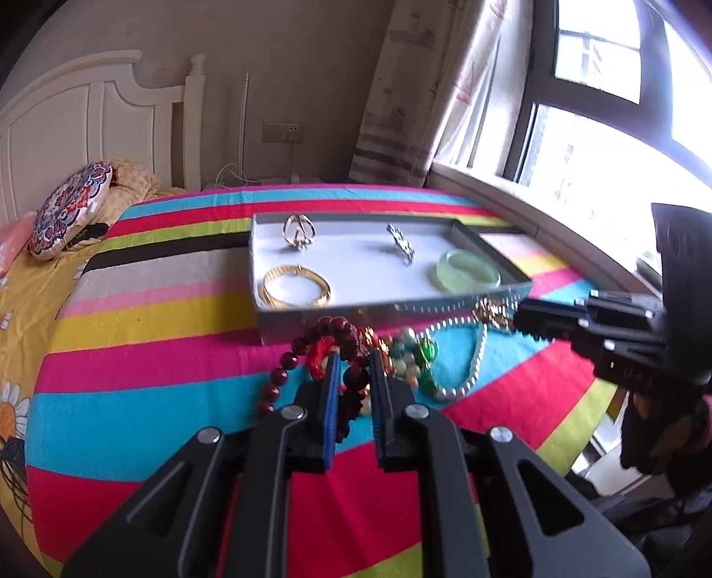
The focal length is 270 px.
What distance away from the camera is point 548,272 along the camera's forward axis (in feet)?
1.261

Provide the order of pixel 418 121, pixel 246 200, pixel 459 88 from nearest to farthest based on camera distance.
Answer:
pixel 246 200 < pixel 459 88 < pixel 418 121

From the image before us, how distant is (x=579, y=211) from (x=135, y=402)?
1199mm

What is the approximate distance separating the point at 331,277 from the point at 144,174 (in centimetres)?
98.4

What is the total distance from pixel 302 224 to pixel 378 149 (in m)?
0.736

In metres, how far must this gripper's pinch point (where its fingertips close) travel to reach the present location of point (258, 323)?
0.078

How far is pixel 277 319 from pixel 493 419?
0.542 ft

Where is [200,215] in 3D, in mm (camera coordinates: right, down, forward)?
(-231, -116, 351)

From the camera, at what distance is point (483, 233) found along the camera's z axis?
46.5 centimetres

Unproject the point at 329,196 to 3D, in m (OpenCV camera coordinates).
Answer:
(-0.047, -0.176, 0.478)

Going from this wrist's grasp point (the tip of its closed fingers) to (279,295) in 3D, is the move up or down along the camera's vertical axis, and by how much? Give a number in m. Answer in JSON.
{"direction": "up", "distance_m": 0.033}

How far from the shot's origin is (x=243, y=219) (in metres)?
0.353

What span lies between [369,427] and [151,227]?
380 mm

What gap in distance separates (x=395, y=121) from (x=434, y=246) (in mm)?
720

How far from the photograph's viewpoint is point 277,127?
955 mm

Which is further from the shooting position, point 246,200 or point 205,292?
point 246,200

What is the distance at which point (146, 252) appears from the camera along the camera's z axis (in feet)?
0.842

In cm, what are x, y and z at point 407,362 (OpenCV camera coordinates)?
(3.7, 4.9, 18.8)

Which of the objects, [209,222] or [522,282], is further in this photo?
[209,222]

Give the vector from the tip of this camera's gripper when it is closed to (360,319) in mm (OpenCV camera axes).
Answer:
(4, -16, 70)

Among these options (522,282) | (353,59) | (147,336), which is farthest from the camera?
(353,59)

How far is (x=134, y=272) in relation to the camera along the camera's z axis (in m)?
0.225

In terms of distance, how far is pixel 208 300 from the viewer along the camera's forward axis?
21.3cm

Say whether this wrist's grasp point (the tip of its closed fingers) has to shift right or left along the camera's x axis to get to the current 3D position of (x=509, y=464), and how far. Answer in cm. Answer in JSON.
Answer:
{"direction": "right", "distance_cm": 4.0}

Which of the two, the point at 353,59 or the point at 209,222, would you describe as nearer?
the point at 209,222

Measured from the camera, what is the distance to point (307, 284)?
9.77 inches

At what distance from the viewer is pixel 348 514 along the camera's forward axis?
105 mm
